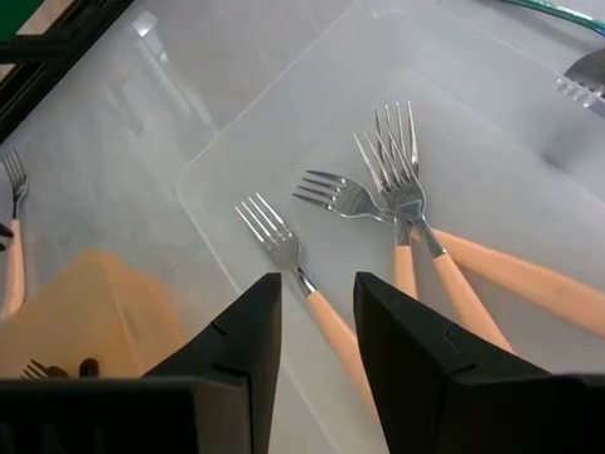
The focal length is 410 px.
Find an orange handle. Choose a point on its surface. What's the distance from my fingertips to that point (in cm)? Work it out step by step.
Where the fingertips would meet: pixel (328, 295), depth: about 10.9 cm
Orange handle: pixel (582, 304), depth: about 19.9 cm
Forward = object depth - fingertip depth = 19.9 - 10.9 = 9.0 cm
Right of the fingertips: about 13.3 cm
Down from the fingertips: about 2.0 cm
Distance = sqrt(forward^2 + right^2 + down^2) = sqrt(9.0^2 + 13.3^2 + 2.0^2) = 16.2 cm
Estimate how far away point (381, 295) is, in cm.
9.1
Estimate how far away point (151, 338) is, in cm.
27.3
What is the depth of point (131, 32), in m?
0.48
